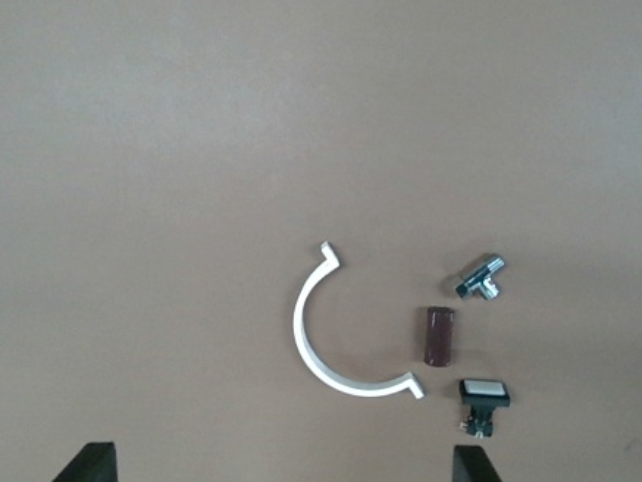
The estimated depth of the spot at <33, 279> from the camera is 66.6cm.
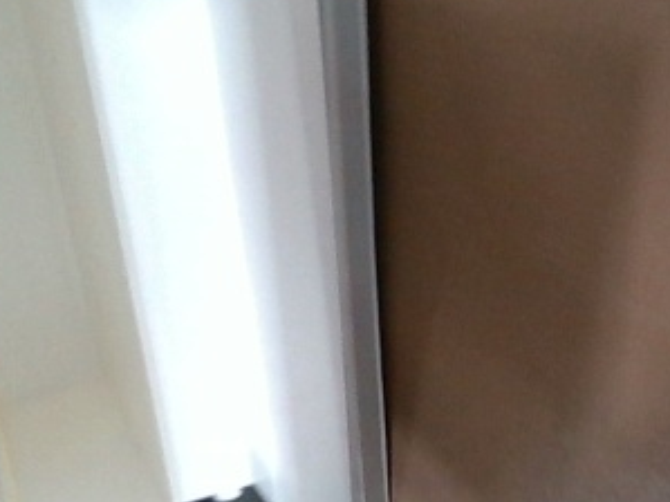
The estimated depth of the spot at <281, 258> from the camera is 17.5cm.
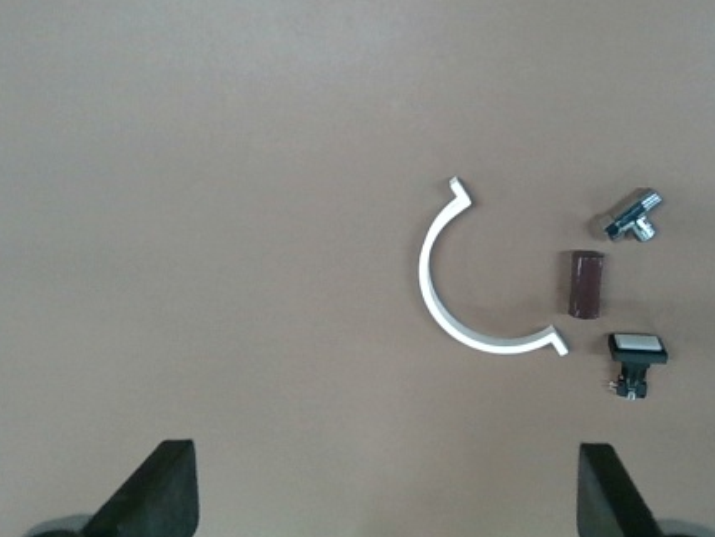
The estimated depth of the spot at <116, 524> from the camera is 12.3cm.
